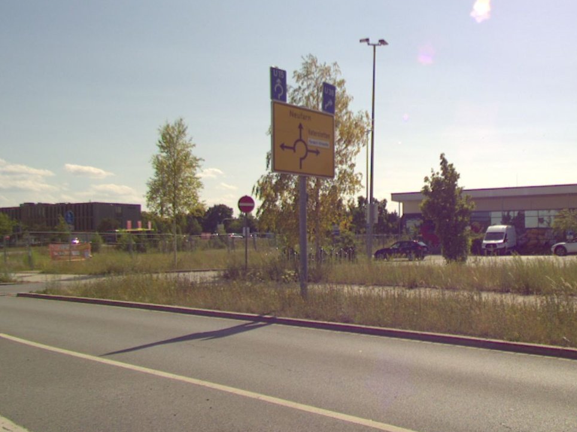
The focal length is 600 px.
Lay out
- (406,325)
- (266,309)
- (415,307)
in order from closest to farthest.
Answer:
(406,325), (415,307), (266,309)

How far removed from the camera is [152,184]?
28135 millimetres

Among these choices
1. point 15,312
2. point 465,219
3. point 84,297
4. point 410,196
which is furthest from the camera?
point 410,196

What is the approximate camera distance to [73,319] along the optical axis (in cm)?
1183

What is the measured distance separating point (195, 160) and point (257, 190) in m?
6.43

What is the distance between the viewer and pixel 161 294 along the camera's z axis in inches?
595

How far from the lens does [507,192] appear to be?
5707cm

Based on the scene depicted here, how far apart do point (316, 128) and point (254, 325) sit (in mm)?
4460

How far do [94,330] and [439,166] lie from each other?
55.5 feet

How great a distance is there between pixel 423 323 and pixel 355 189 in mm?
11895

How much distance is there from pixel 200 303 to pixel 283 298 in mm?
1741

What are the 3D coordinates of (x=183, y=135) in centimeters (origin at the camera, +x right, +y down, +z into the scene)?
(-471, -356, 2825)

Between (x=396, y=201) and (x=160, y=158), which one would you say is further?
(x=396, y=201)

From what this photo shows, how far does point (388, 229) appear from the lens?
62.9 metres

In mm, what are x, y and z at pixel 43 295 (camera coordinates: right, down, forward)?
(-6405, 2060, 16791)

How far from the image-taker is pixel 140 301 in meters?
14.4

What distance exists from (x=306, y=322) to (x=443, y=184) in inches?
592

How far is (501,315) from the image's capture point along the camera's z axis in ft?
31.9

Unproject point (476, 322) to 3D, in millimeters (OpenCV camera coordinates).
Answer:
(2992, 1656, 9162)

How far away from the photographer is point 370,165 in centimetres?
2694

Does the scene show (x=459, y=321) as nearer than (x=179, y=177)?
Yes

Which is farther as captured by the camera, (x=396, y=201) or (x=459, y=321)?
(x=396, y=201)

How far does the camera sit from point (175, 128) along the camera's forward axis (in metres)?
28.1
